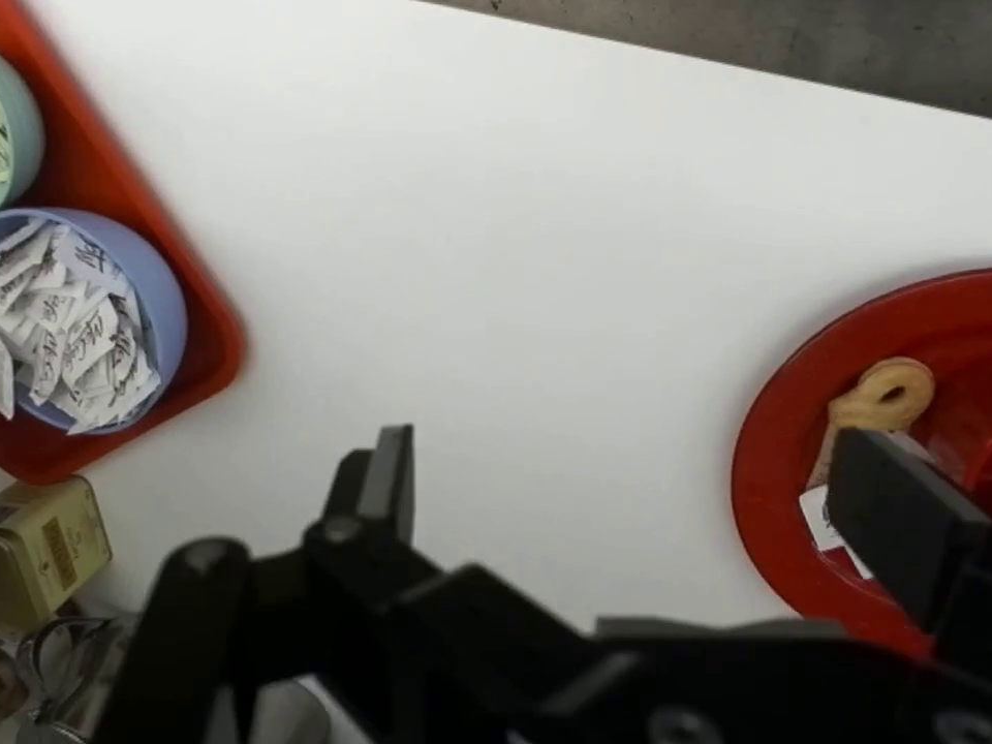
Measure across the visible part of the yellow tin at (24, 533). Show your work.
True span ≈ 11.5 cm
Endpoints: (9, 487), (51, 616)
Apparent span = √((51 − 9)² + (616 − 487)²) = 136 px
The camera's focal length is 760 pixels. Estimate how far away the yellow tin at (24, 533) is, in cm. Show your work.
Distance from the camera = focal length × true span / apparent span = 760 × 11.5 / 136 = 64.3 cm
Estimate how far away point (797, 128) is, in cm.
39.8
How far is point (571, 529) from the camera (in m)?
0.54
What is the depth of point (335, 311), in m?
0.52
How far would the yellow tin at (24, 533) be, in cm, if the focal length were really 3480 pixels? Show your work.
Distance from the camera = focal length × true span / apparent span = 3480 × 11.5 / 136 = 294.3 cm
